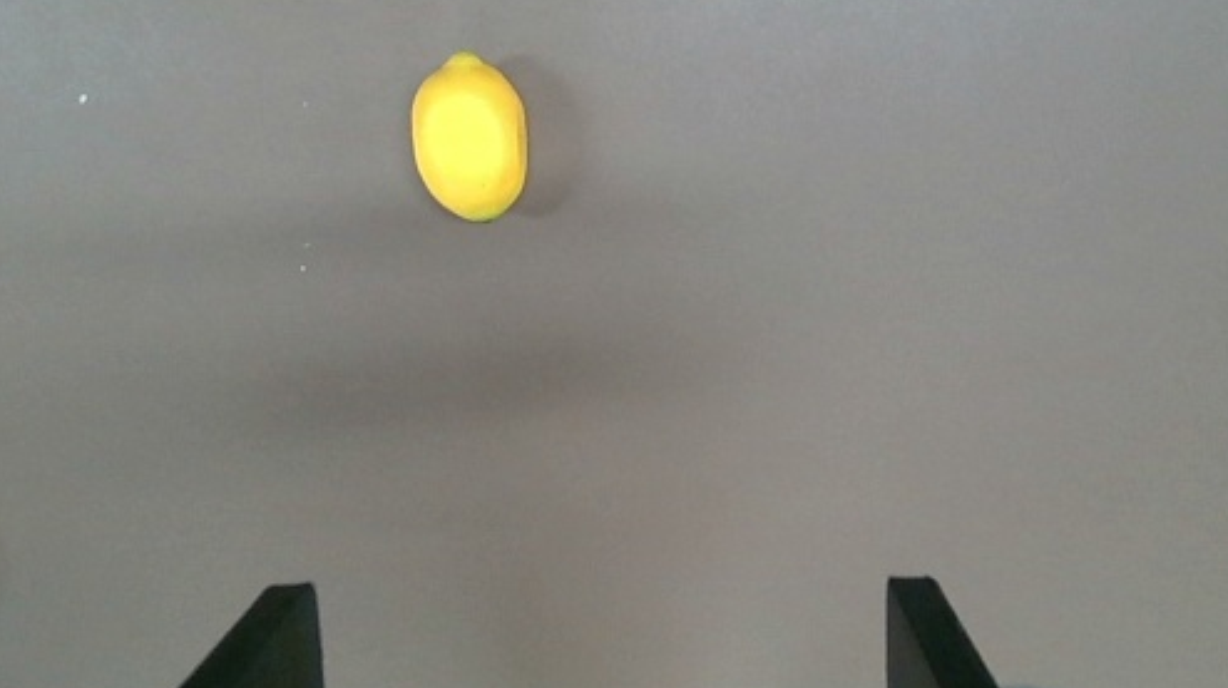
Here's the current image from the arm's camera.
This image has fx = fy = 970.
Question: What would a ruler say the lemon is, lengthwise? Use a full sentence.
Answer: The overall length of the lemon works out to 8.9 cm.

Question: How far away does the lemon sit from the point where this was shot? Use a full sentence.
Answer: The lemon sits 50.0 cm from the camera.

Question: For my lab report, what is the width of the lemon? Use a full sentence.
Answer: The lemon has a width of 5.9 cm.

